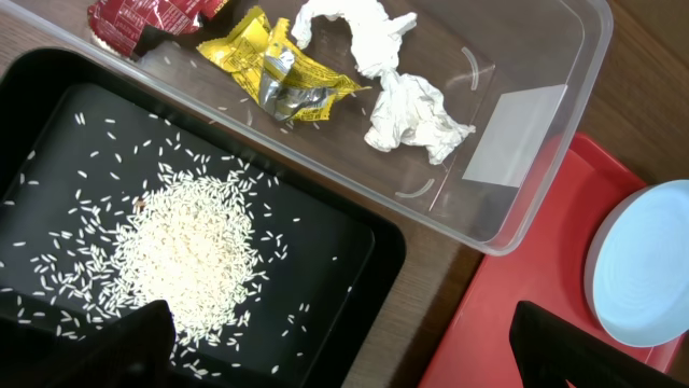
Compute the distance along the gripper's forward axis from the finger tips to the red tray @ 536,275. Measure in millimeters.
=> approx. 211 millimeters
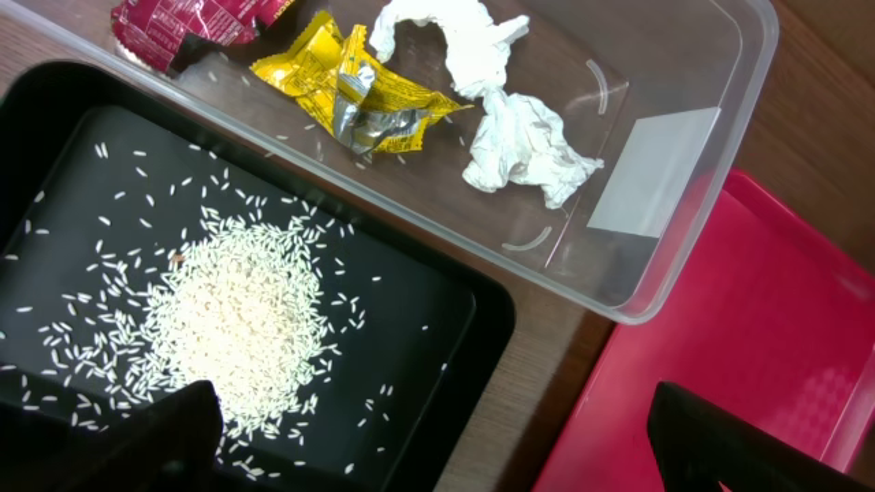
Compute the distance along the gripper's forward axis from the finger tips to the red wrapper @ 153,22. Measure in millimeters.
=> approx. 169 millimeters
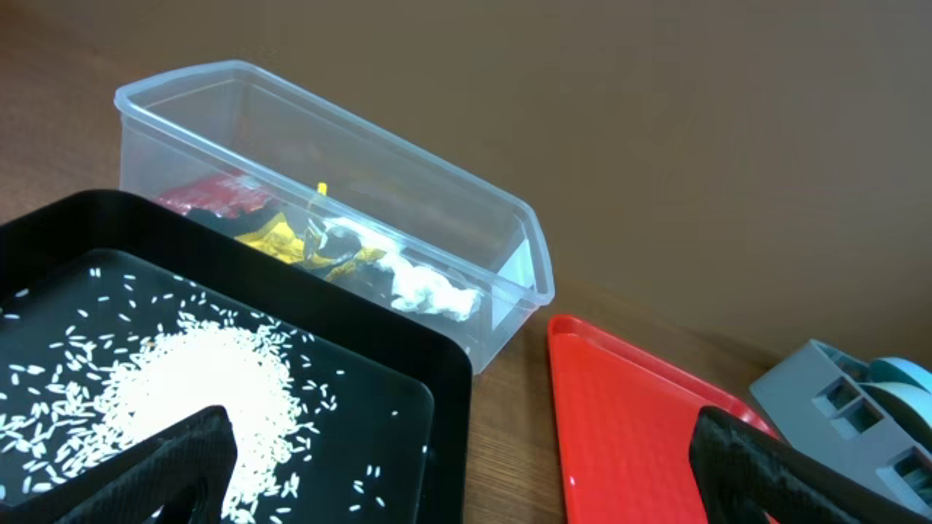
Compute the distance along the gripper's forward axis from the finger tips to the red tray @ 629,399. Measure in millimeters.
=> approx. 295 millimeters
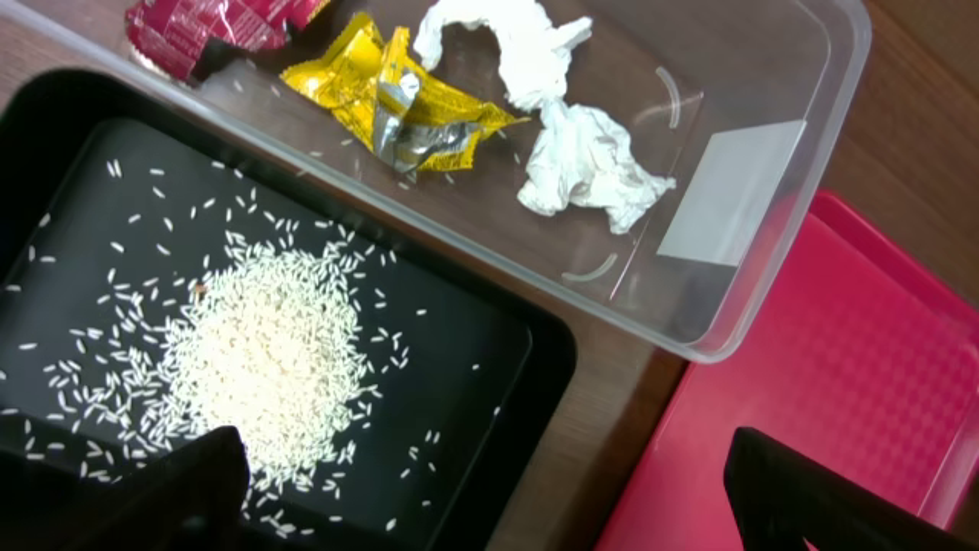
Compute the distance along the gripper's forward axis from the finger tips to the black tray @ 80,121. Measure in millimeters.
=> approx. 157 millimeters
